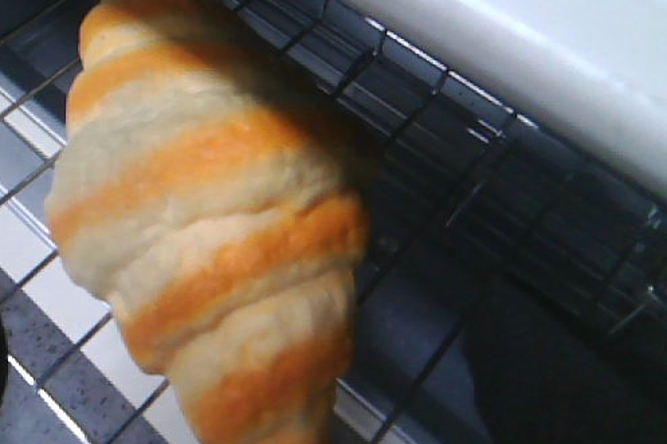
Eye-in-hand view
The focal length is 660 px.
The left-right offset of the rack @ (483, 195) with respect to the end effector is 0.09 m right.
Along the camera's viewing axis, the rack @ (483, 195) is 0.25 m out.
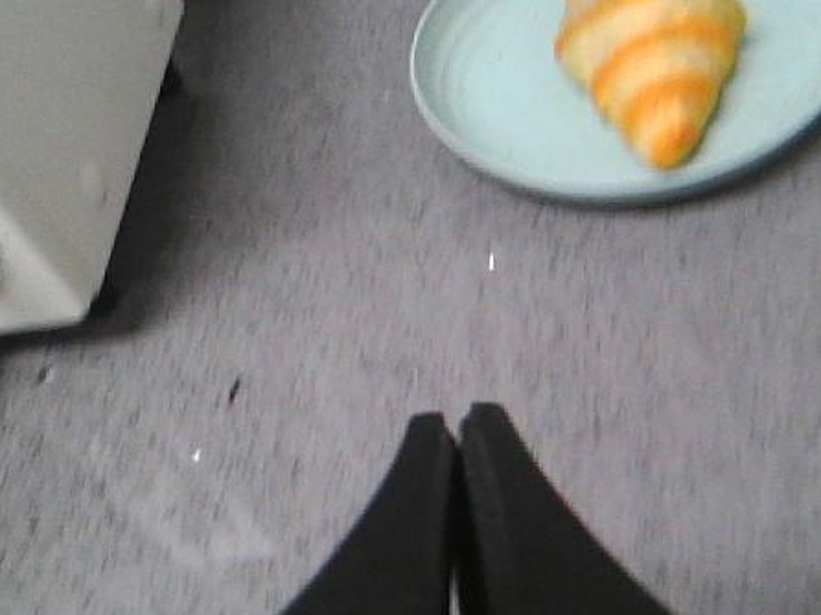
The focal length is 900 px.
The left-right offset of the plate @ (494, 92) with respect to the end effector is 0.02 m right.
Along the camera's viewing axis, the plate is 0.43 m out.
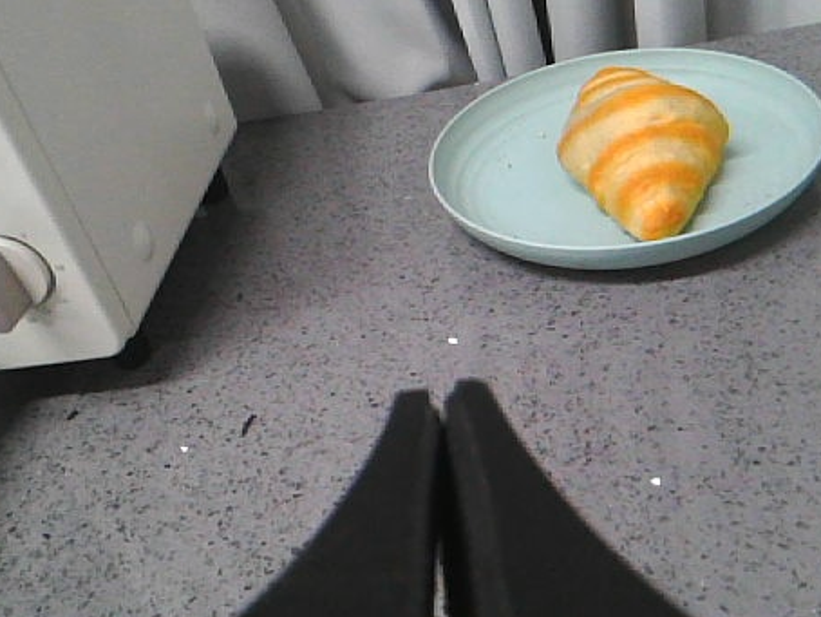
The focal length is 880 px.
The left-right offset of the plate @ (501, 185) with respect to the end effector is 0.03 m right.
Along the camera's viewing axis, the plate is 0.48 m out.
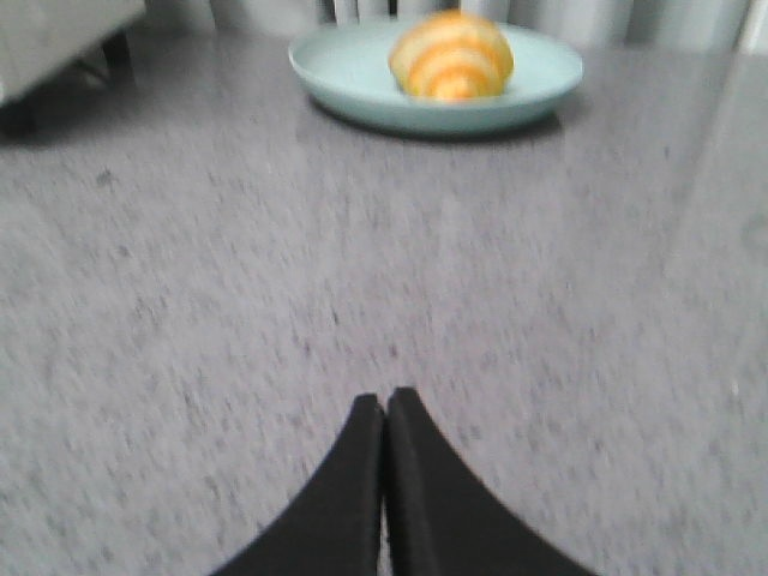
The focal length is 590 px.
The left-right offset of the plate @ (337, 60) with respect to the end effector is 0.03 m left.
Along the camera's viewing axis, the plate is 0.46 m out.
